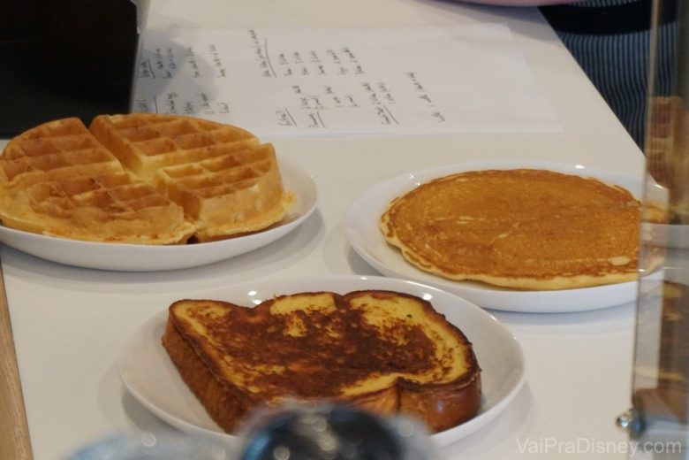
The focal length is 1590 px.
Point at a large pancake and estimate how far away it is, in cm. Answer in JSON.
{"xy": [518, 229], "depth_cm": 86.9}
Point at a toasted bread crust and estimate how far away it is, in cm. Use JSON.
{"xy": [374, 397], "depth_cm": 69.0}
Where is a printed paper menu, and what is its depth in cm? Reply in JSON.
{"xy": [345, 80], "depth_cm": 116.3}
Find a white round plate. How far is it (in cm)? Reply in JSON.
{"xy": [458, 310], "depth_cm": 78.8}
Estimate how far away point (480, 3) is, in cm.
133.6
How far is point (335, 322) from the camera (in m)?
0.755
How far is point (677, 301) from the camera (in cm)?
58.6
